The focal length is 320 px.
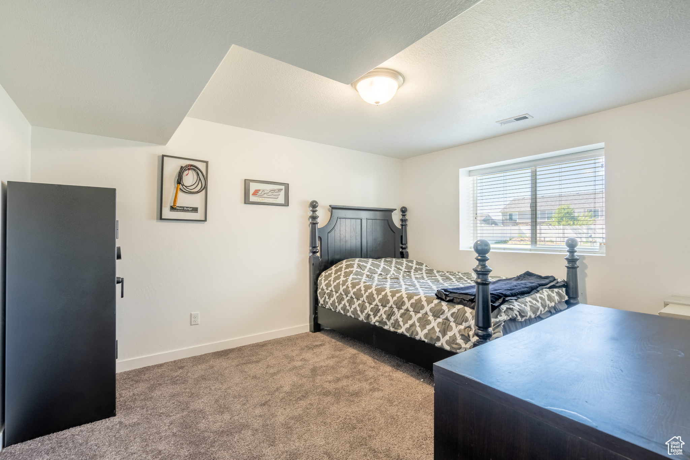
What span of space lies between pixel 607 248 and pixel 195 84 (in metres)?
3.36

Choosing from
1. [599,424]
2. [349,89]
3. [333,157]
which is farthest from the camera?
[333,157]

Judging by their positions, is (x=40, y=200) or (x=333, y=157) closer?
(x=40, y=200)

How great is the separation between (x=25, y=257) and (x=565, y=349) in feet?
8.28

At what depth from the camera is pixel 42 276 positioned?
180 centimetres

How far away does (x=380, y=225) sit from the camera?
4.19m

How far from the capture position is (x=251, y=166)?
3281mm

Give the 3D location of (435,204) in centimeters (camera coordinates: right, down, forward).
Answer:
(117, -33, 412)

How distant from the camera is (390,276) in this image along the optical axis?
3395 millimetres

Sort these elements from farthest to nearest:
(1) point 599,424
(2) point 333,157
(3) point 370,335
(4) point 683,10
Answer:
1. (2) point 333,157
2. (3) point 370,335
3. (4) point 683,10
4. (1) point 599,424

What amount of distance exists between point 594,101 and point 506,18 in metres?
1.53

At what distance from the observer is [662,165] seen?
2473mm

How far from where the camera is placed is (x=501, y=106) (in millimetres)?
2674

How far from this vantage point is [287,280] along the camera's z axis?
3.51m

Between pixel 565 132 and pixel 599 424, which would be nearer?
pixel 599 424

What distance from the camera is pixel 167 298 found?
2793 millimetres

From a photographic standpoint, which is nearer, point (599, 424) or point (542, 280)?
point (599, 424)

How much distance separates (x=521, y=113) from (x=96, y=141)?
356cm

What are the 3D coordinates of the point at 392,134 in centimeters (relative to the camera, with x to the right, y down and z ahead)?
(51, -102, 341)

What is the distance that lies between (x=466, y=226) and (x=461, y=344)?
7.17ft

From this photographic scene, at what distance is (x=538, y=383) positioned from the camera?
2.06ft

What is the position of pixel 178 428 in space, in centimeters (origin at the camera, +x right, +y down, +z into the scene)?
(-95, 113, 182)

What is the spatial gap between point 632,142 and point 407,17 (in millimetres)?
2605
